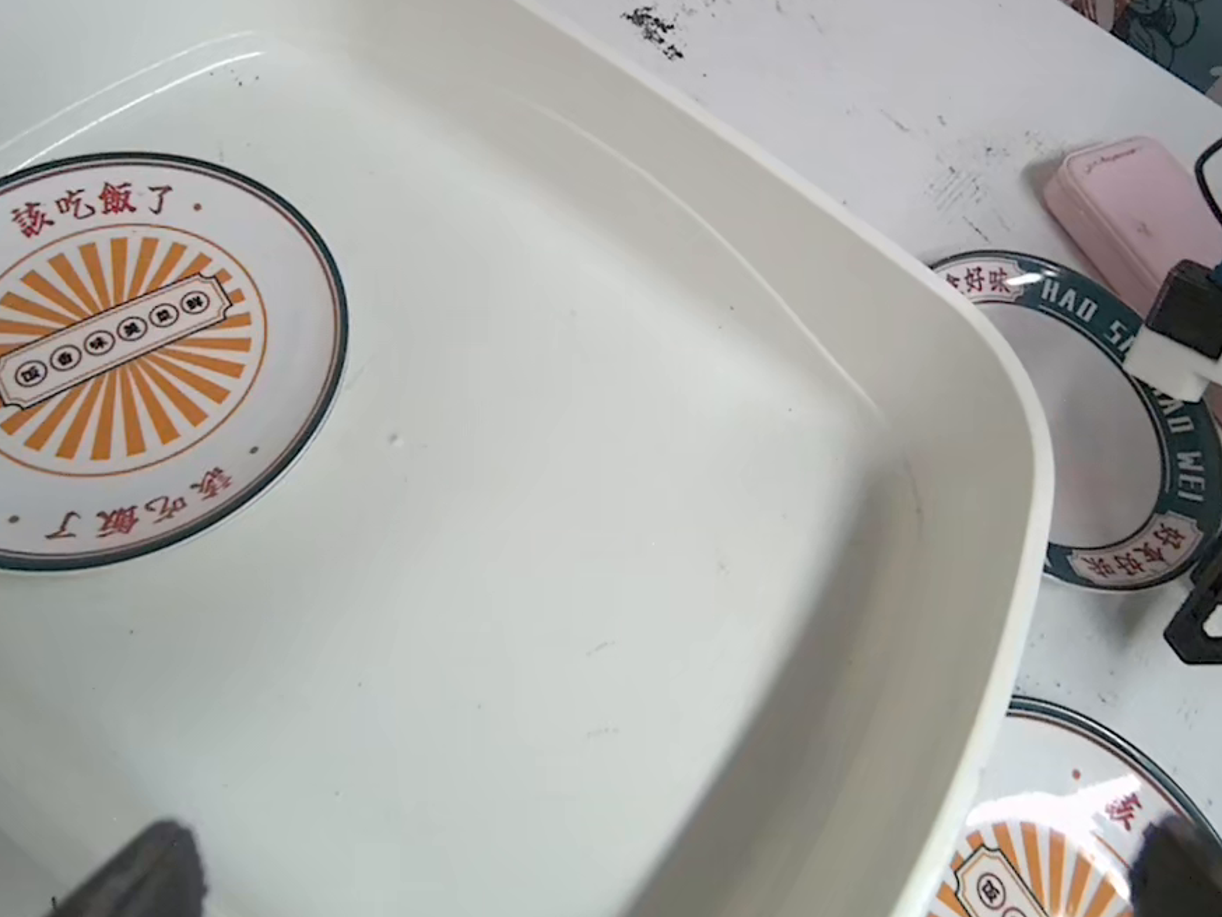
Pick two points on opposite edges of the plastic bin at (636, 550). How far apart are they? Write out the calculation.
Physical span ≈ 33.0 cm
Edges: (19, 845), (683, 99)
Apparent span = √((683 − 19)² + (845 − 99)²) = 999 px
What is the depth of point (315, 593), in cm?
35.8
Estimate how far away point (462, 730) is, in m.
0.343
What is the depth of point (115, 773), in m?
0.313
